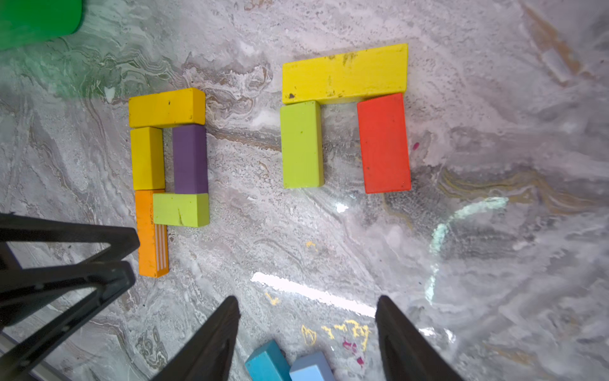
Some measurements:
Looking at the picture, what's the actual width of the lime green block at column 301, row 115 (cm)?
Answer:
3.1 centimetres
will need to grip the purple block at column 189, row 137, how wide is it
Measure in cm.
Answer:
3.2 centimetres
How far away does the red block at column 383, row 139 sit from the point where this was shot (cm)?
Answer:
14.3 centimetres
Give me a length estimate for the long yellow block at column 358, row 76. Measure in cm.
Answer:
8.7 centimetres
